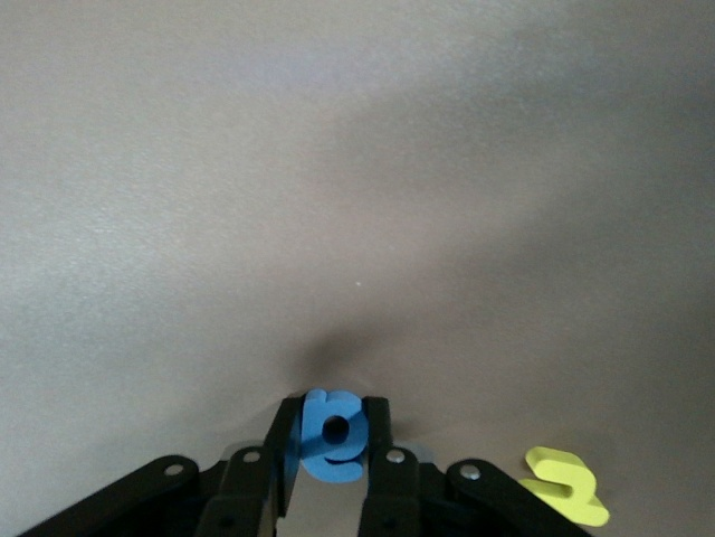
How long would a straight line from the blue rounded lowercase letter at [333, 440] to the yellow hooked lowercase letter at [565, 488] be?
=> That's roughly 9.0 centimetres.
How far is the spot at [381, 190] from the spot at [320, 72]?
=> I'd say 4.1 centimetres.
does the camera sit more than 7 centimetres from the yellow hooked lowercase letter at [565, 488]
=> Yes
Estimate the camera's range to the blue rounded lowercase letter at [333, 440].
=> 15.1 centimetres from the camera.
